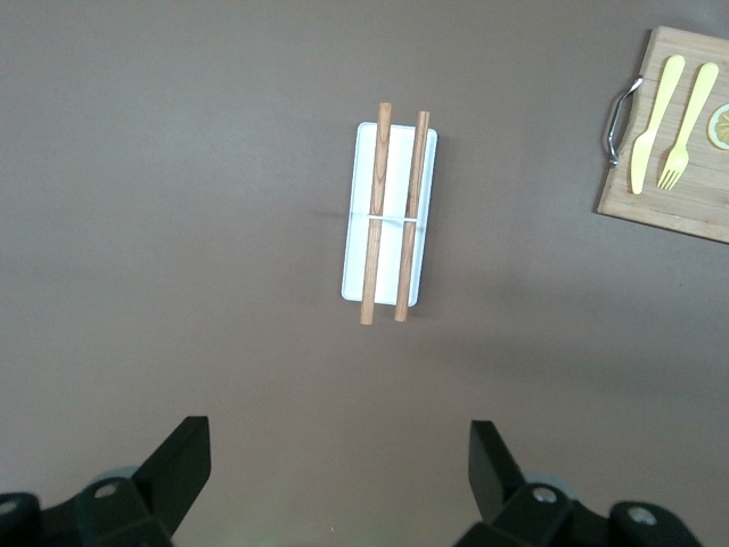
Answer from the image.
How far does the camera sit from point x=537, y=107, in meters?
I'd estimate 0.584 m.

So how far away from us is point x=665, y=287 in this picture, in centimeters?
That's 61.4 cm.

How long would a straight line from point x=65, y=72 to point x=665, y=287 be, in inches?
My estimate is 34.6 in.

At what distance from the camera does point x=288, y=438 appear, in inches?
It's roughly 26.2 in from the lens.

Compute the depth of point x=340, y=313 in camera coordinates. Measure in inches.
Around 24.9 in.

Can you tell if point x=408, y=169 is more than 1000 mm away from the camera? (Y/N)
N

